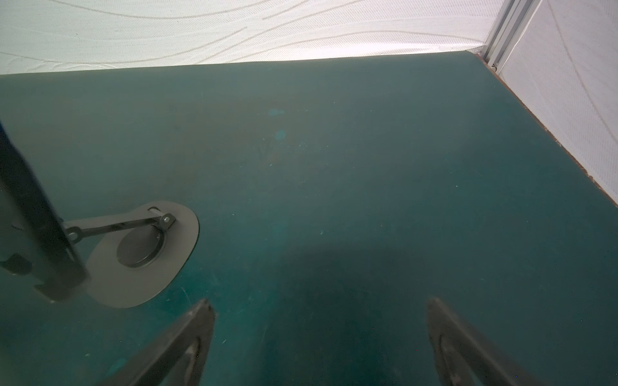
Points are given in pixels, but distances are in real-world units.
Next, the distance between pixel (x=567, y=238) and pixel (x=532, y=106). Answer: 230mm
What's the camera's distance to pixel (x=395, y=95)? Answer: 295mm
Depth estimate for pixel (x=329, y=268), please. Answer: 168mm
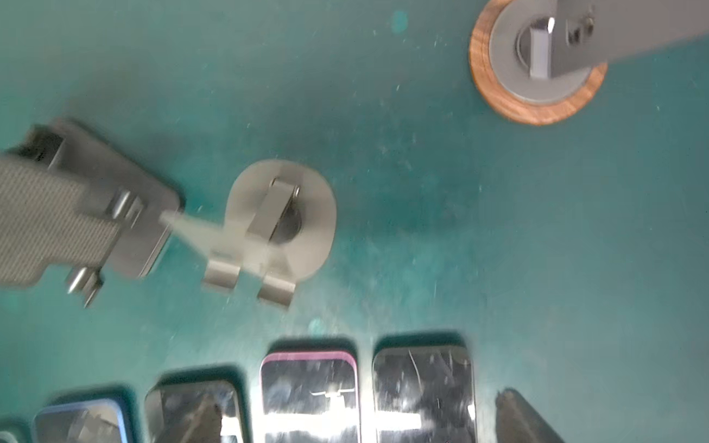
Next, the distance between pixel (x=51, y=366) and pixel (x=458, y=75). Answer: 375mm
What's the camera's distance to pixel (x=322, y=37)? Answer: 263mm
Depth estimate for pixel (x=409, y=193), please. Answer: 266mm
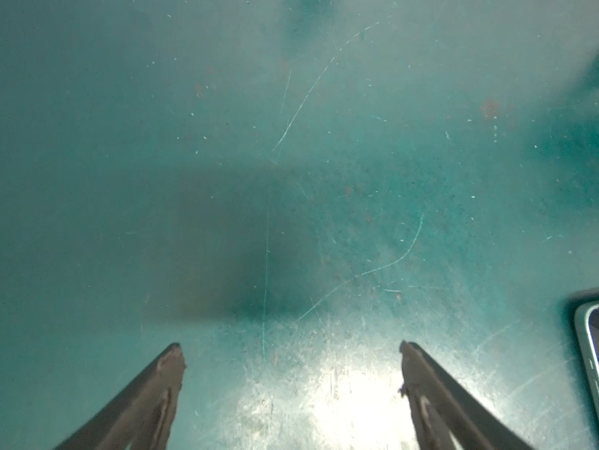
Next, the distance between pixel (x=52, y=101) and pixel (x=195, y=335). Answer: 173mm
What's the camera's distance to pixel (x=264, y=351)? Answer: 155mm
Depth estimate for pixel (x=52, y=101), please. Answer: 161mm
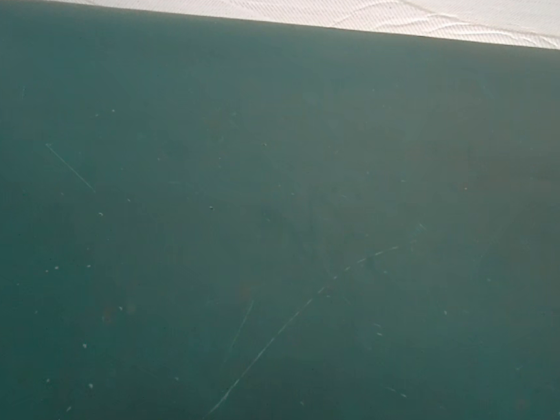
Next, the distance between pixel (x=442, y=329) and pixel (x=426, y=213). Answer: 71mm
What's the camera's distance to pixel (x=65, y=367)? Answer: 178mm
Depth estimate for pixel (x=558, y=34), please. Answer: 379mm
